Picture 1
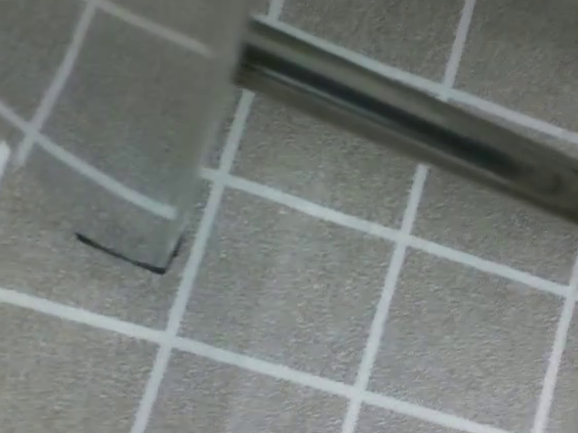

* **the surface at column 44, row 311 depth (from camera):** 8.6 inches.
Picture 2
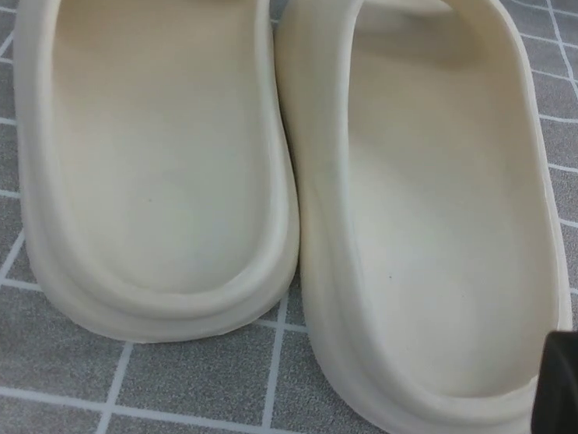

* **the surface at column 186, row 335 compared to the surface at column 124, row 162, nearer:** The surface at column 186, row 335.
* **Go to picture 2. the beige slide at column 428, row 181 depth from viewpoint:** 11.4 inches.
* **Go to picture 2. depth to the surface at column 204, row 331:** 9.0 inches.
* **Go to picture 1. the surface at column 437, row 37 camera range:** 9.7 inches.
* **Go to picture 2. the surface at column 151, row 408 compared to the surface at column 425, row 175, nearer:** The surface at column 151, row 408.
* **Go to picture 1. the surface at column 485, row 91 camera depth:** 9.7 inches.
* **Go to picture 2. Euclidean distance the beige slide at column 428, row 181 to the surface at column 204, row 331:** 4.6 inches.
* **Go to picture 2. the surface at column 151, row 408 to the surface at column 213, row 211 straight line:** 2.8 inches.
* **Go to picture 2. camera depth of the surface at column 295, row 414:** 9.1 inches.
